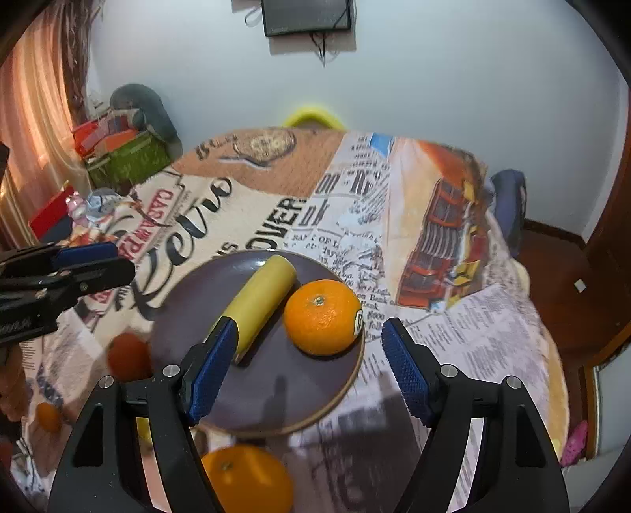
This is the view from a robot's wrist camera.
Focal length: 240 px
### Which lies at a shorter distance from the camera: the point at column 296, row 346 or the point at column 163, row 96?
The point at column 296, row 346 is closer.

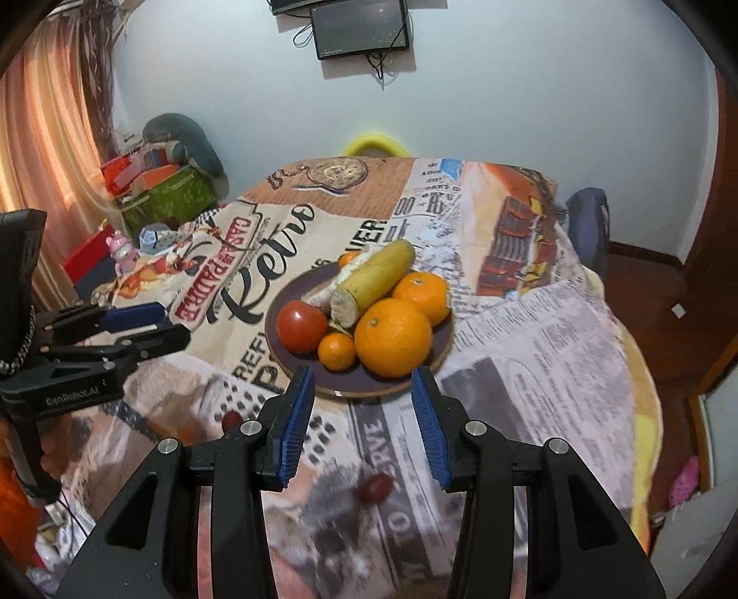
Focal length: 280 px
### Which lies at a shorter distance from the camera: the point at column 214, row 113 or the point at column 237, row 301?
The point at column 237, row 301 is closer.

